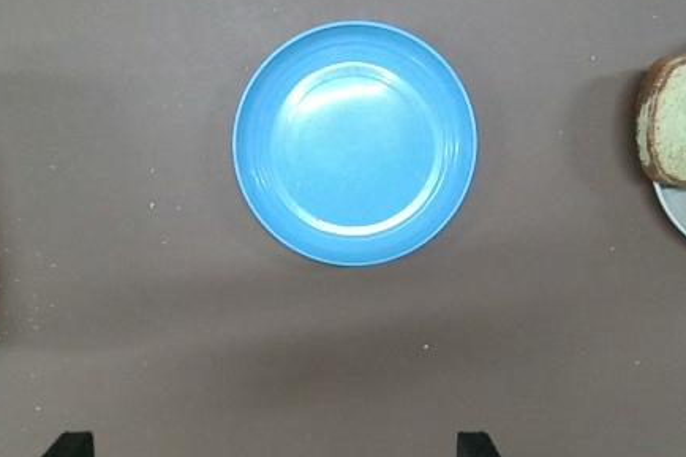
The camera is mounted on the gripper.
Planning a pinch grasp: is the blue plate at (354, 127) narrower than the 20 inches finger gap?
yep
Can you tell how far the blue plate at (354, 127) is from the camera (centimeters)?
51.1 centimeters
